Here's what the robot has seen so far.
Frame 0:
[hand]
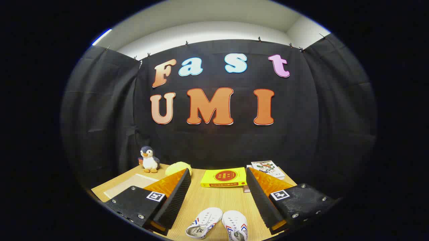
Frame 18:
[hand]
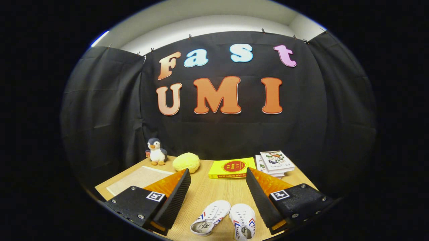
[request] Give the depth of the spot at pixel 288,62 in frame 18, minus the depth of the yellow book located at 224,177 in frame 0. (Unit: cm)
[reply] 9.2
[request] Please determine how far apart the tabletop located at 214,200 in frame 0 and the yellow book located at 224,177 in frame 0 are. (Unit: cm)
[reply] 16.9
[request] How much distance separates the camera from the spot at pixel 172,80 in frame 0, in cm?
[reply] 85.7
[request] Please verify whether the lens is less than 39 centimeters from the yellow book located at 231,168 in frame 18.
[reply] No.
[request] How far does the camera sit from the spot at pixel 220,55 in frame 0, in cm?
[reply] 78.0
